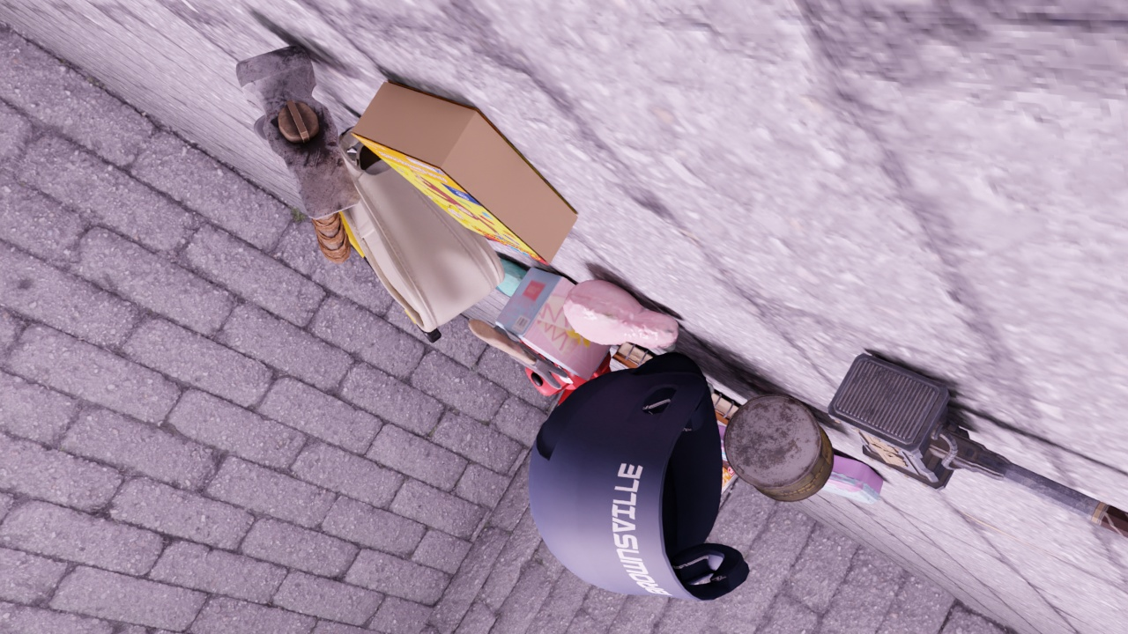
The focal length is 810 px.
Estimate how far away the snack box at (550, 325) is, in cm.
88.1
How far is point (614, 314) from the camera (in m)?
0.698
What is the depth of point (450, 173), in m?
0.506
